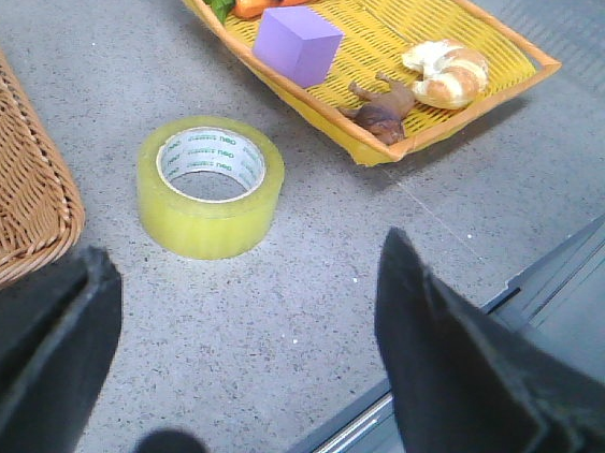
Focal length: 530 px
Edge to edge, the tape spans 10.2 cm.
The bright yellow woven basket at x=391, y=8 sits 66.8 cm from the camera.
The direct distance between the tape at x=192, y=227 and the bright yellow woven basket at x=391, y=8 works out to 44.3 cm.
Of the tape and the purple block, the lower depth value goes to the tape.
